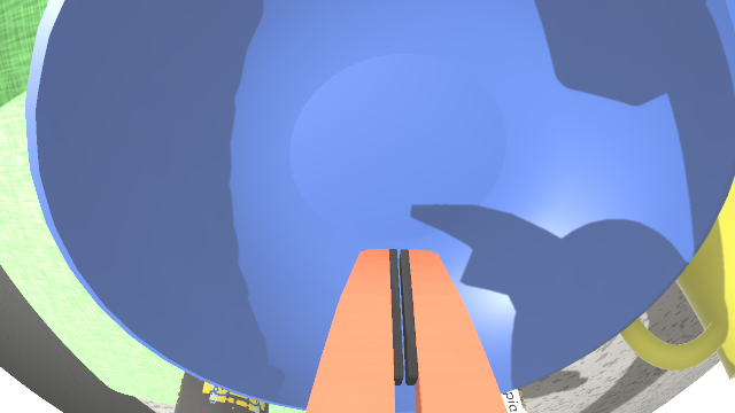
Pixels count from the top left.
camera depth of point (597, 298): 11.3cm.
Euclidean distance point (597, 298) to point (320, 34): 13.0cm.
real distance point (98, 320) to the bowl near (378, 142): 22.2cm.
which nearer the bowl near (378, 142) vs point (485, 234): The bowl near (378, 142).
